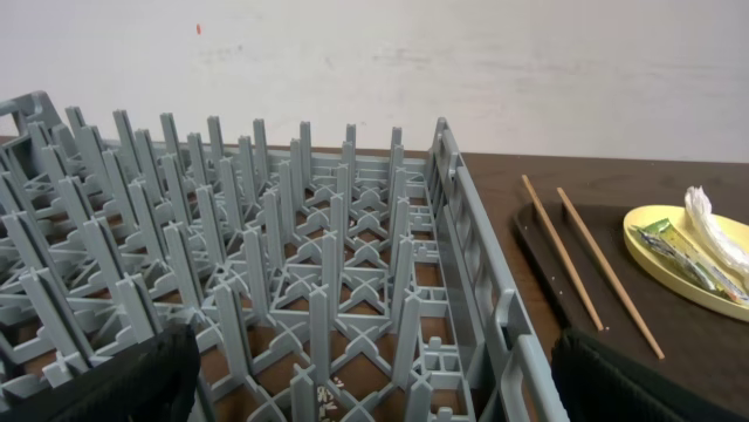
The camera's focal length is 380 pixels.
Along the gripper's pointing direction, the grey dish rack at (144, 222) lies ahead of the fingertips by twenty-one centimetres.
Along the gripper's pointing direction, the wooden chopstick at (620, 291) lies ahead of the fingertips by twenty-one centimetres.
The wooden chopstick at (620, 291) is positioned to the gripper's right.
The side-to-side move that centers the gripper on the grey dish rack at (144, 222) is nineteen centimetres to the left.
